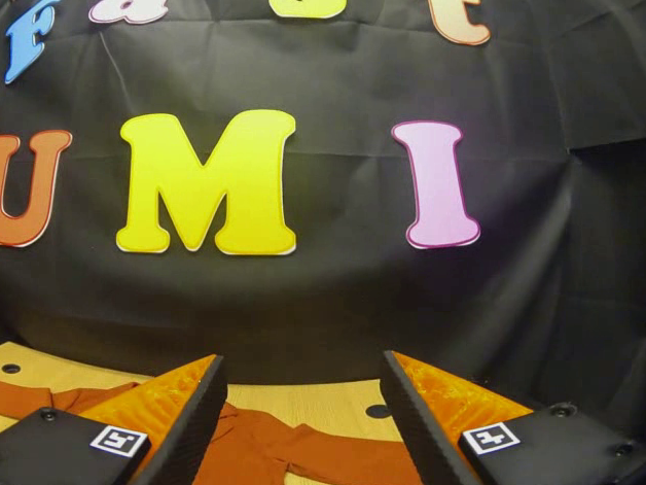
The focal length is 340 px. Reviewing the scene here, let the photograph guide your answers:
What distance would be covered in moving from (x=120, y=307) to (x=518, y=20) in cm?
139.7

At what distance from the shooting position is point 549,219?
0.708m

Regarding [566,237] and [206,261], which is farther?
[566,237]

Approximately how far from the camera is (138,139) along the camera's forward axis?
555 millimetres

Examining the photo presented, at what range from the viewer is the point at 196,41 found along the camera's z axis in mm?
575

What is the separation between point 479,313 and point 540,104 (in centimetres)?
64.8

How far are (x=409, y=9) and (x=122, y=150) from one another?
826 mm

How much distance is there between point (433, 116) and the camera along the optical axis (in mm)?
665

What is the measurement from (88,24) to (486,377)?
4.823ft

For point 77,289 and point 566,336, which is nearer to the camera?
point 77,289

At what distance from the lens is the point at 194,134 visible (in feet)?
1.898

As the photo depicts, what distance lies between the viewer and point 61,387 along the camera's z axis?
19.24 inches

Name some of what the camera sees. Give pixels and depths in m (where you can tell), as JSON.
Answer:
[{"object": "garment", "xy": [241, 482]}, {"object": "table", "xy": [344, 404], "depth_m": 0.616}]

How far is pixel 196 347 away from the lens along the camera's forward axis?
0.629 meters

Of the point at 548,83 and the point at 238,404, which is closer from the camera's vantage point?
the point at 238,404

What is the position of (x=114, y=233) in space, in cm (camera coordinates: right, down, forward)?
(-41.0, -1.2, 56.1)

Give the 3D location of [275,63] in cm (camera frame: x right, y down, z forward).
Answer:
(-10.0, -43.6, 61.0)

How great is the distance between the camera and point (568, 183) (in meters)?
0.693
